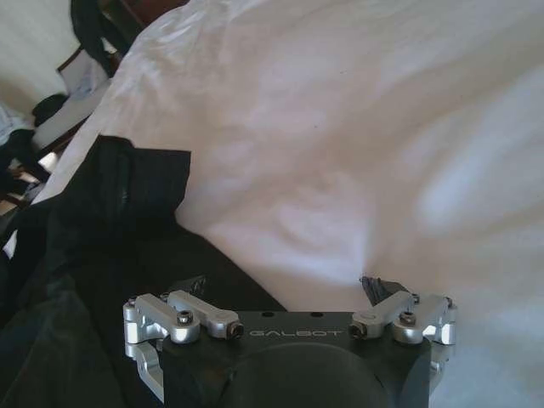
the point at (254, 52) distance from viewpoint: 52.0 cm
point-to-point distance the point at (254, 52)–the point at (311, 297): 43.0 cm
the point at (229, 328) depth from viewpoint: 11.9 cm
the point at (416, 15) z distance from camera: 33.0 cm
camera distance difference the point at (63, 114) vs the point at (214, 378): 293.6 cm
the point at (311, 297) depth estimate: 21.8 cm
